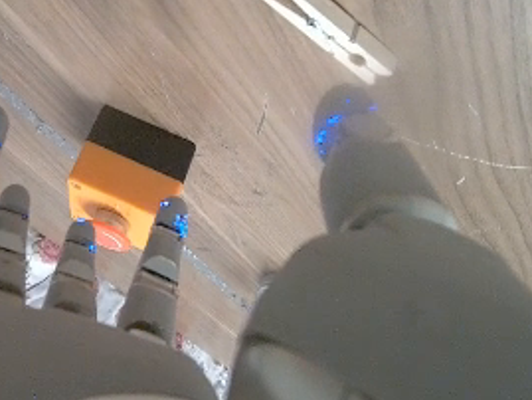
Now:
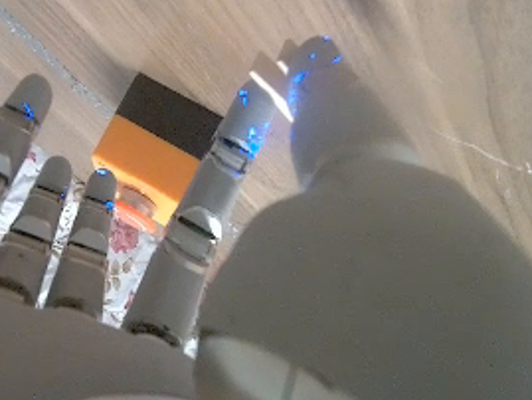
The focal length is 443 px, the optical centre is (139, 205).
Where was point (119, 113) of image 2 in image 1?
[90, 140]
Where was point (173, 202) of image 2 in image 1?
[149, 216]
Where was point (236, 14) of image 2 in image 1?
[193, 38]
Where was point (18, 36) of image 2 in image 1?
out of view
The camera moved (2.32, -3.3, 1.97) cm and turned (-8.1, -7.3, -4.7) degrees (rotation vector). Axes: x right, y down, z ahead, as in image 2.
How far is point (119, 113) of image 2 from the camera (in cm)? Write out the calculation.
Same point in image 1: (90, 140)
Lens distortion: small, but non-square pixels can throw off triangulation
Depth by eye ≈ 28.7 cm
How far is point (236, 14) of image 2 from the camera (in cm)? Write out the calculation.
Same point in image 1: (193, 38)
Lens distortion: small, but non-square pixels can throw off triangulation
Depth by eye ≈ 20.3 cm
